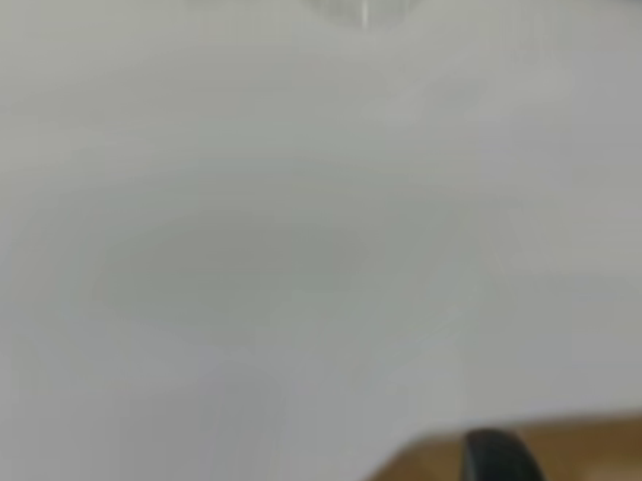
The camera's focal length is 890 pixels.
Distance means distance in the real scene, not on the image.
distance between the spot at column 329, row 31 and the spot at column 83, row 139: 6 inches.
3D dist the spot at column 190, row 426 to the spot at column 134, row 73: 8 inches.
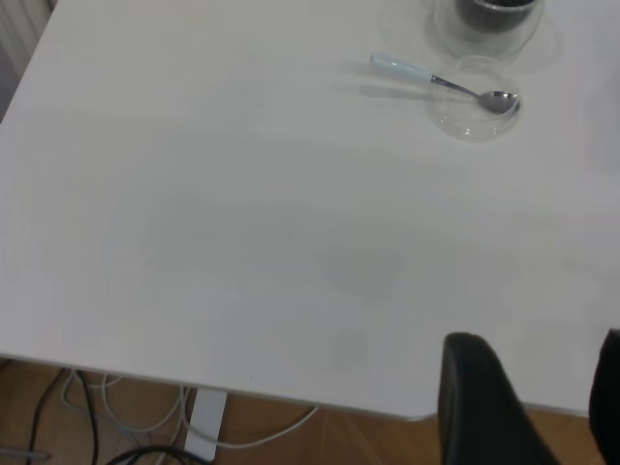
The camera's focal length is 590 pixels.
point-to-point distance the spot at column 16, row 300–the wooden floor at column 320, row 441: 38 inches.
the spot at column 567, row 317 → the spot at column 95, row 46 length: 20 inches.
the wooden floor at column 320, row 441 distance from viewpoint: 52 inches.
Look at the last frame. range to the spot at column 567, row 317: 19 inches.
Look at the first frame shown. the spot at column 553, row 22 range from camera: 22 inches.
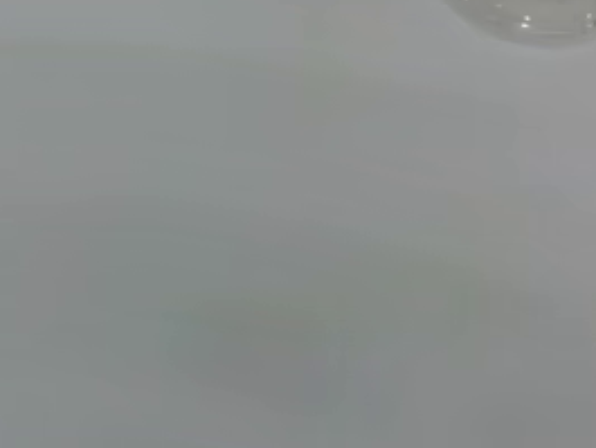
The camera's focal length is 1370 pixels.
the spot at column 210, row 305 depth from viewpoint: 20 inches.
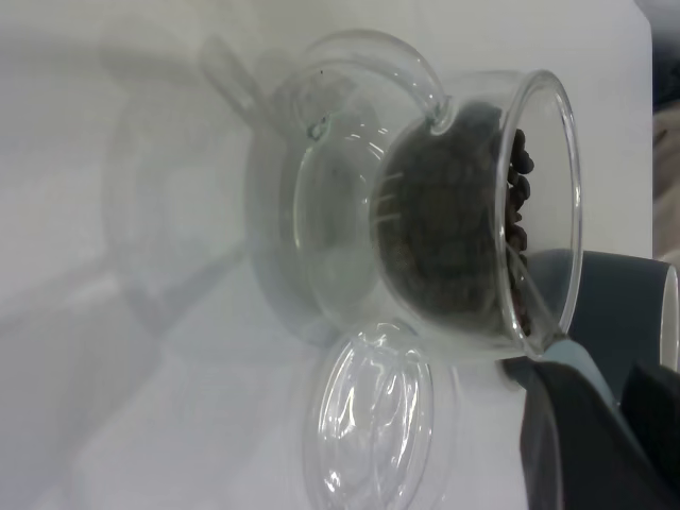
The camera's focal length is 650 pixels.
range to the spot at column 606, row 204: 25 inches.
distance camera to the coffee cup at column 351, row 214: 10 inches.
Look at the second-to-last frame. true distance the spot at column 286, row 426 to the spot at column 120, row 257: 3 inches.
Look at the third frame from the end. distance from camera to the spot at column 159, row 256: 20 inches.
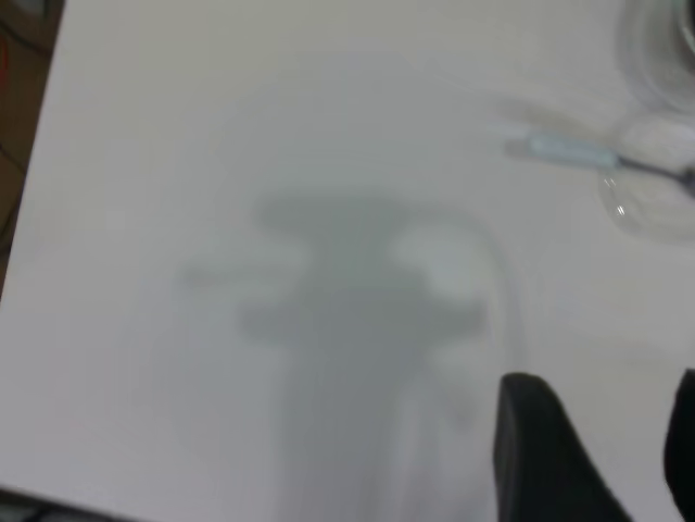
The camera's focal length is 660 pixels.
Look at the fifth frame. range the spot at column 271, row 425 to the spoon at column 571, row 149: 11 inches.
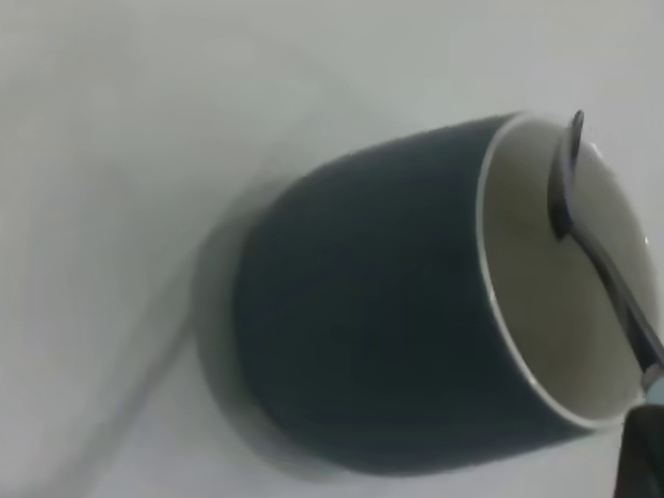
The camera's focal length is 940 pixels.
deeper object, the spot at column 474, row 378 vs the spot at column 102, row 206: The spot at column 102, row 206.
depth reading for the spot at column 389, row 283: 9 inches.
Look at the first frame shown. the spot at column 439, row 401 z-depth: 18 inches.
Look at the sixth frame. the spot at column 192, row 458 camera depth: 10 inches.
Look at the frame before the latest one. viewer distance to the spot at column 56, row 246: 19 inches.
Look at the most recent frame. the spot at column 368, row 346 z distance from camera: 9 inches.
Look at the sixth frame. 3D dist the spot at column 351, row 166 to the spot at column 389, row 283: 2 inches.
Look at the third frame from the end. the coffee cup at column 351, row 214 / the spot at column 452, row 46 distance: 5 inches.
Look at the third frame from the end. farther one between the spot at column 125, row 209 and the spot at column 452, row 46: The spot at column 452, row 46.
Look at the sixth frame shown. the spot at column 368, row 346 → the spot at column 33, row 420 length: 3 inches.
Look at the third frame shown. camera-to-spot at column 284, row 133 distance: 21 inches.
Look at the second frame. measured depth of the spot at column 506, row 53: 23 inches.
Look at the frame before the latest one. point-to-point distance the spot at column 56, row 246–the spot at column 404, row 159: 10 inches.
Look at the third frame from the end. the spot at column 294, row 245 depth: 9 inches.
